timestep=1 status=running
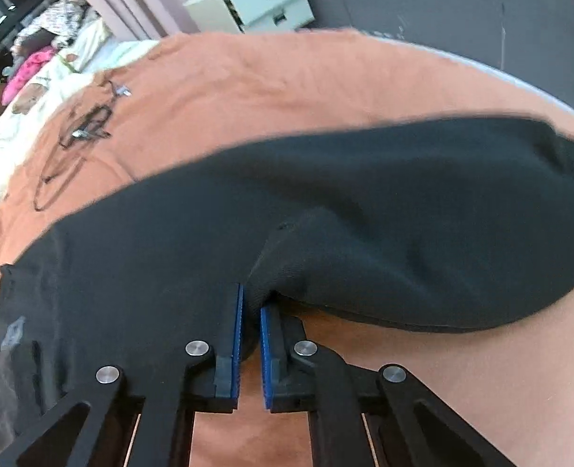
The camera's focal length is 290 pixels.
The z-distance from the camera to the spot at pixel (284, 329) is 90 mm.
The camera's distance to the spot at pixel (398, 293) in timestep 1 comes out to 111 mm.
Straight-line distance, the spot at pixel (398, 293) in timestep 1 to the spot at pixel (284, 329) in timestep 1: 50 mm.
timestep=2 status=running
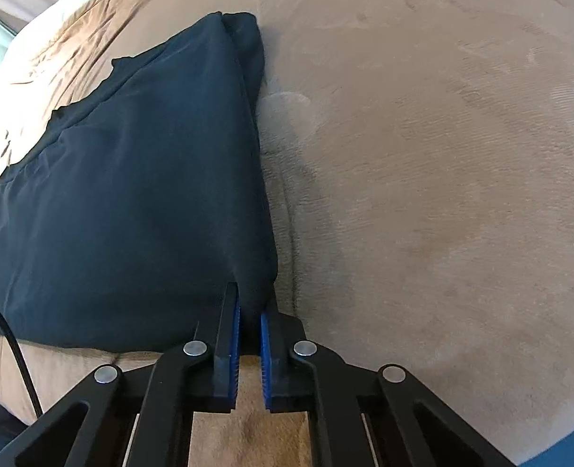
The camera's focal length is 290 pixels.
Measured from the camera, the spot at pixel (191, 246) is 160 mm away.
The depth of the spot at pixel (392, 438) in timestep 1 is 54 mm.
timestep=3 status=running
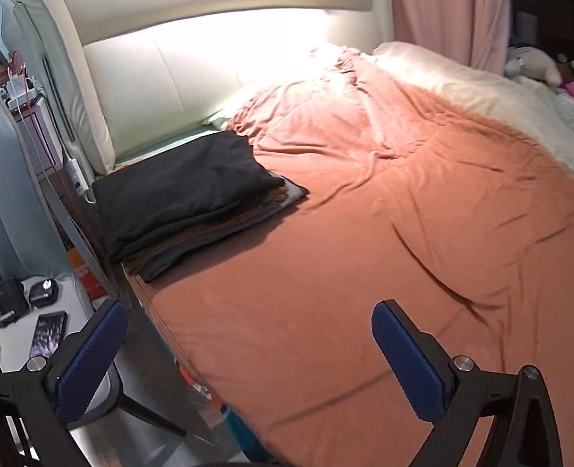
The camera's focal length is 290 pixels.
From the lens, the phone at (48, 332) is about 408 mm away.
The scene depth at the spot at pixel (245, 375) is 343 mm.
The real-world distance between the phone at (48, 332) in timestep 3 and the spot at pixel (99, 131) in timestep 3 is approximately 674 mm.
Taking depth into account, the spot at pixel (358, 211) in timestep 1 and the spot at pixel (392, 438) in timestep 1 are 95 mm apart.
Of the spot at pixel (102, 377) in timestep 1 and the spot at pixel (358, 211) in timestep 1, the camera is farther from the spot at pixel (358, 211) in timestep 1.
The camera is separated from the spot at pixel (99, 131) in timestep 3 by 790 mm.
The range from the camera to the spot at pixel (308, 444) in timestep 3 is 274 mm.
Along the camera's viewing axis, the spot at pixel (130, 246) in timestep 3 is 445 mm out.
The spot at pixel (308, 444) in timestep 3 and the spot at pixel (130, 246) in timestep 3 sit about 399 mm from each other.
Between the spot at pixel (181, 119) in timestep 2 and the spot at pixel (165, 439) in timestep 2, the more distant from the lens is the spot at pixel (181, 119) in timestep 2.
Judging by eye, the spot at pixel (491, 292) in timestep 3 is 394 mm from the camera.
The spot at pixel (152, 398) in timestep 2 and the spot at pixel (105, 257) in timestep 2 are 146 mm apart.
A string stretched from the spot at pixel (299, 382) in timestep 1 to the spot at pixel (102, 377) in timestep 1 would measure 51 mm.
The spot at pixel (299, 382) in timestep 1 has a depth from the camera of 71 mm.
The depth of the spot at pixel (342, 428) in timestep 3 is 286 mm.
